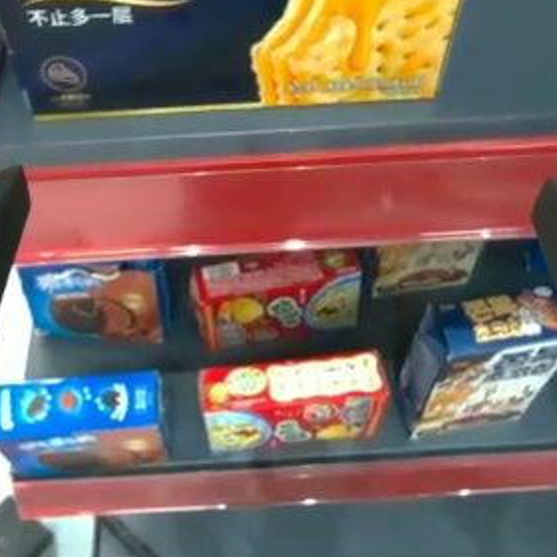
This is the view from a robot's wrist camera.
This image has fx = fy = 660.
Q: How long is the red cardboard box at (305, 400) at its longest point in inches? Digits only.
A: 5.3
